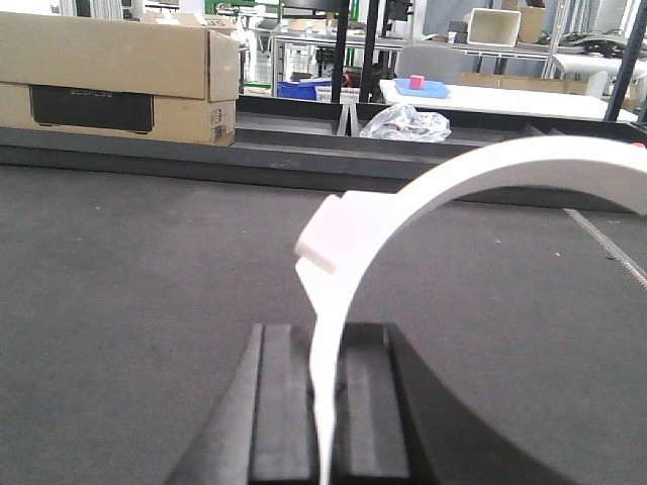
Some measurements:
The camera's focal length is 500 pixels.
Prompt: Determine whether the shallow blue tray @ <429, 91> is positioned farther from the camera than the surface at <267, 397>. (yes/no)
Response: yes

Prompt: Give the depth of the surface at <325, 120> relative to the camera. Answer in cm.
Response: Somewhere near 193.1 centimetres.

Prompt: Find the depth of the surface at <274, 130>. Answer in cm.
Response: Approximately 126.0 centimetres.

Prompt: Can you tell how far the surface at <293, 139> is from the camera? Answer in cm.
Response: The surface at <293, 139> sits about 125.9 centimetres away.

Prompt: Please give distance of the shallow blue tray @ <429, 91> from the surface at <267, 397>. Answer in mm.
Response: I'd say 2346 millimetres.

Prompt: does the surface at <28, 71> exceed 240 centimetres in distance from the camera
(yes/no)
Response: no

